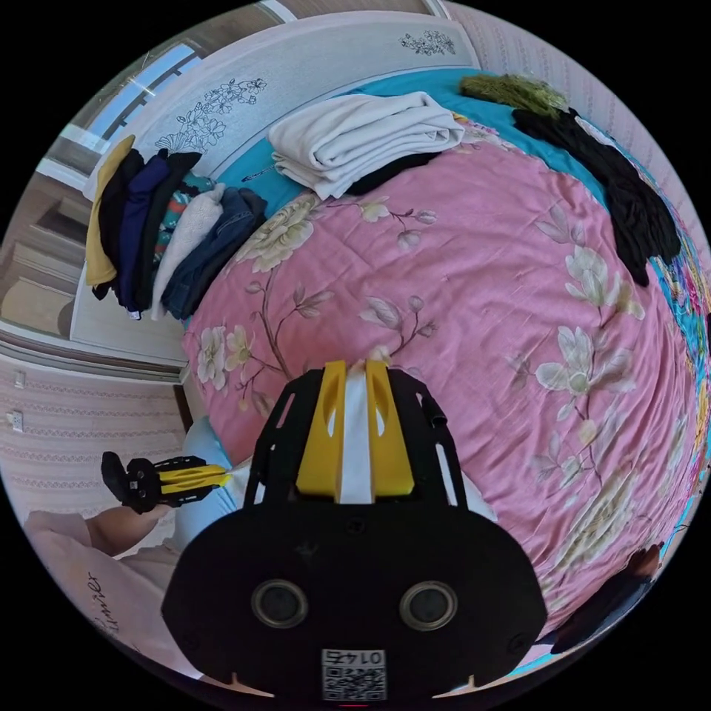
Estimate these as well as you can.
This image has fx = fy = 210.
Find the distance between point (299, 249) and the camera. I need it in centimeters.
33.9 cm, roughly.
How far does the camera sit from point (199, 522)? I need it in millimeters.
Looks like 325 mm.
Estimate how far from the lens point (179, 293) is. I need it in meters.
It's roughly 0.413 m from the lens.
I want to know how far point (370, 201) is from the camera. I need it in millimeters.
Depth: 305 mm.
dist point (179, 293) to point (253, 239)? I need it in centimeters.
It comes to 24.7 cm.
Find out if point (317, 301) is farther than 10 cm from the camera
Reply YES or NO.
YES
